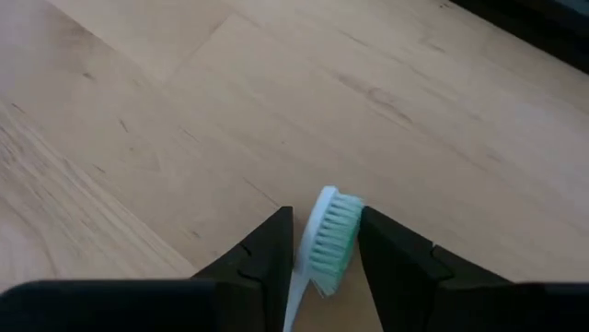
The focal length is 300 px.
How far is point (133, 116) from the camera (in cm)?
10.9
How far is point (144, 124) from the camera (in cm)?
10.8
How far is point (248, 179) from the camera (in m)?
0.105
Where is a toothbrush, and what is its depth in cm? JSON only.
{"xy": [326, 245], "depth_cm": 9.1}
